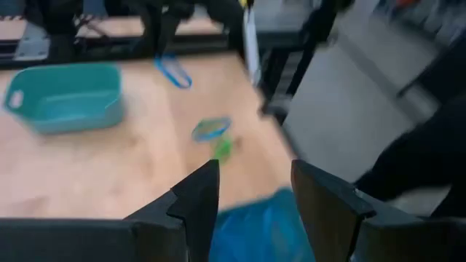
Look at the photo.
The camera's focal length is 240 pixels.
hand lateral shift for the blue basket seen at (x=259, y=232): 22 millimetres to the right
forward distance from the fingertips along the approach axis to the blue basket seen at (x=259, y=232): 155 millimetres
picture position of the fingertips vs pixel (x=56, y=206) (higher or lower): higher
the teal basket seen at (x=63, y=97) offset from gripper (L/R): 317 millimetres to the left
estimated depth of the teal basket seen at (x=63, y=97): 417 millimetres
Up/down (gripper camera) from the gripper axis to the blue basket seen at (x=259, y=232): down
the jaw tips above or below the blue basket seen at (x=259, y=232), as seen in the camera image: above
